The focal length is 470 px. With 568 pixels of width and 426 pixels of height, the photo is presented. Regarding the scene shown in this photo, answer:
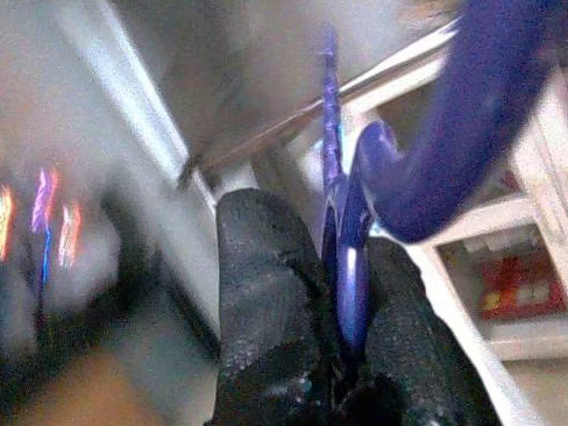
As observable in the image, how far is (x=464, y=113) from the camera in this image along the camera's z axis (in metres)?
0.06

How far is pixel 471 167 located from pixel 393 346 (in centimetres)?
2.6

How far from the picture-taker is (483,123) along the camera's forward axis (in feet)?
0.20

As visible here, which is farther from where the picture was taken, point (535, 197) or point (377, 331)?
point (535, 197)

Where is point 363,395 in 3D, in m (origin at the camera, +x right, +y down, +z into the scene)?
(0.010, 0.023, 0.060)

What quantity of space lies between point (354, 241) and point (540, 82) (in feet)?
0.11

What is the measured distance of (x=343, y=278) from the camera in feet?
0.23

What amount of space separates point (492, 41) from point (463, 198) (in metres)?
0.02

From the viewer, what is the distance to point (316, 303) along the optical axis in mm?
70

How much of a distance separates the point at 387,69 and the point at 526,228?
1.494 feet

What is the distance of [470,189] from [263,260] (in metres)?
0.04

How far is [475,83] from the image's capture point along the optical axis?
6.2cm

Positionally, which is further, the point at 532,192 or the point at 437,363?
the point at 532,192

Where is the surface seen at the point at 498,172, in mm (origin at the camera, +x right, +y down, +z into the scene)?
(31, -6, 66)

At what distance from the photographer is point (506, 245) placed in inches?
42.35

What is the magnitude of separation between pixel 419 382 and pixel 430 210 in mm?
22

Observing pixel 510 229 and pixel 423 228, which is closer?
pixel 423 228

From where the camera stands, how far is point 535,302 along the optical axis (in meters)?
1.18

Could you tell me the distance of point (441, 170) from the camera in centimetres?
6.2

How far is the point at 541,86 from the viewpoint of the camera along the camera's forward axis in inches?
2.47

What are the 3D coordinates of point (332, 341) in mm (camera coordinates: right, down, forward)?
(7, 18, 65)
